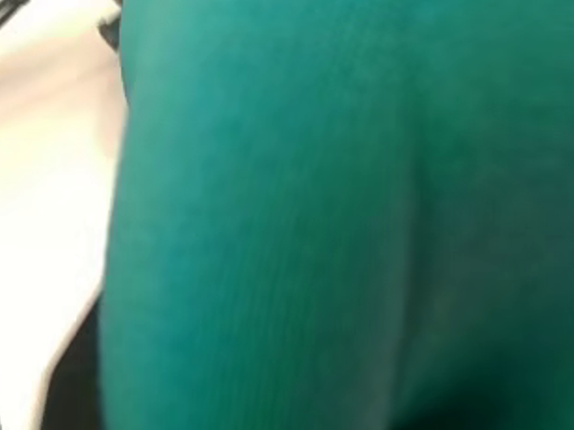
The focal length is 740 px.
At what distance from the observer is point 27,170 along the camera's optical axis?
0.384 m

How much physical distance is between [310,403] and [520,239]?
2.1 cm

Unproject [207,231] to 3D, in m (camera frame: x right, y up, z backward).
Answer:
(-0.006, -0.001, -0.053)

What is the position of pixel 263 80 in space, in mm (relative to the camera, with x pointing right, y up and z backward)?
(-2, 10, -53)

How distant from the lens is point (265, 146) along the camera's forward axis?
0.053 meters

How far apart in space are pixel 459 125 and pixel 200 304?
24mm

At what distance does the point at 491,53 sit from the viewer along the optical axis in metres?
0.056

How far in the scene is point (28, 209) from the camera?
362 millimetres

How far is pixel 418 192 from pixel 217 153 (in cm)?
1.6

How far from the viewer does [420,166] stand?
0.057 m

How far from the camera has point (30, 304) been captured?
0.319m

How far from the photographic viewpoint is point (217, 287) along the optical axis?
52 mm

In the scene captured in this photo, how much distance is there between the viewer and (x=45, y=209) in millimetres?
360

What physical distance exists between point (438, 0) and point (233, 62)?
1.5cm

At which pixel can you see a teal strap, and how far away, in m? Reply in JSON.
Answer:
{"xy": [382, 203], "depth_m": 0.056}
